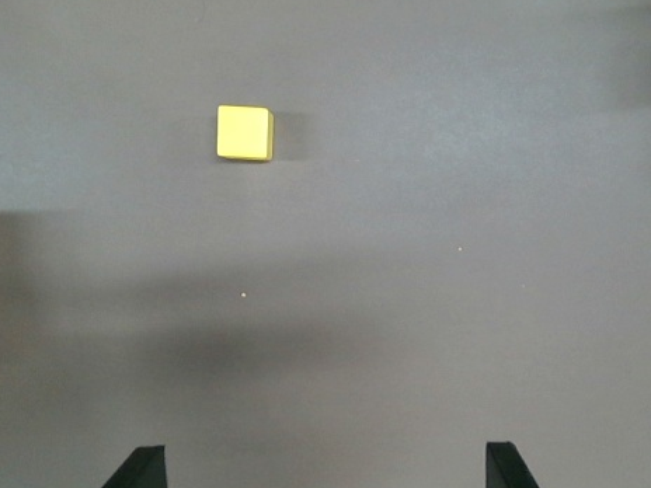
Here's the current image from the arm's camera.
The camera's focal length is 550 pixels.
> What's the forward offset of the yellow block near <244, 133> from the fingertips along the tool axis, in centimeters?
39.5 cm
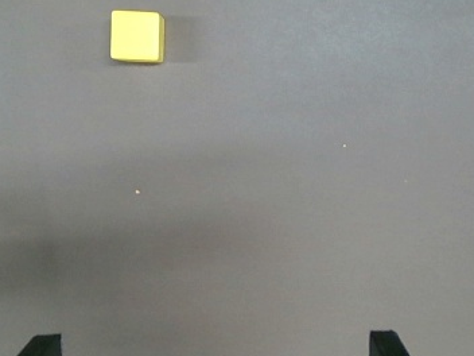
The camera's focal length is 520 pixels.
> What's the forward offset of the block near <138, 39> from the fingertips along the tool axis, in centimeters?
39.6 cm
